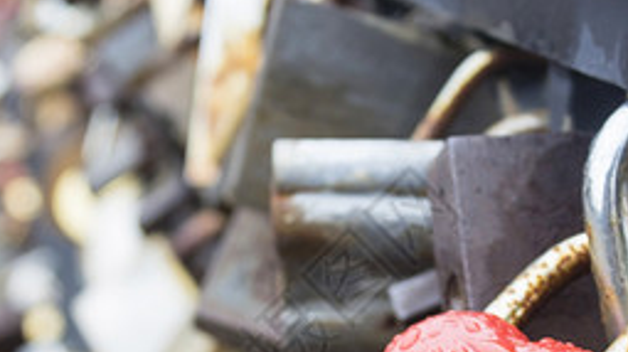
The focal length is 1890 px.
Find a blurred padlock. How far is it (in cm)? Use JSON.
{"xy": [333, 87], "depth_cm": 45.2}
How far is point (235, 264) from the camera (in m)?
0.472
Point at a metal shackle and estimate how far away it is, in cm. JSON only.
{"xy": [621, 205], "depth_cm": 32.3}
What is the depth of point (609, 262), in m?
0.321
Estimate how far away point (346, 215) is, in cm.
39.0
